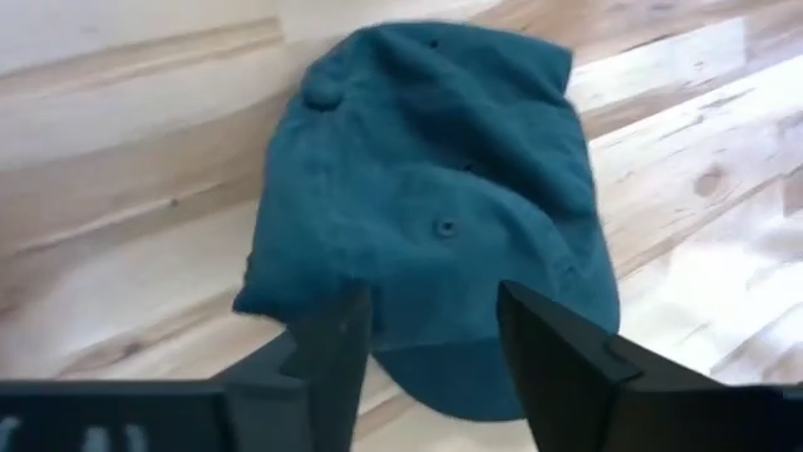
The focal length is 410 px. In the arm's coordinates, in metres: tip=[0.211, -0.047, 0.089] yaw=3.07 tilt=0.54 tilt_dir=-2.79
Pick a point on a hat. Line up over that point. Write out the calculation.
Hat: pixel (428, 202)
Where the gripper would land: (402, 281)
Offset right in the picture ≈ 0.017 m
Offset up in the picture ≈ 0.023 m
Picture right, in the arm's axes = (cos(yaw), sin(yaw)) = (cos(3.07), sin(3.07)) = (-0.997, 0.072)
Picture up, in the arm's axes = (-sin(yaw), cos(yaw)) = (-0.072, -0.997)
Move = offset right × picture right + offset up × picture up = 0.017 × (-0.997, 0.072) + 0.023 × (-0.072, -0.997) = (-0.019, -0.022) m
Goal = tip + move = (0.211, -0.047) + (-0.019, -0.022) = (0.192, -0.069) m
Length of the move = √((-0.019)² + (-0.022)²) = 0.029 m
Lined up to begin with (within 0.02 m)? 0.029 ≥ 0.02, so no
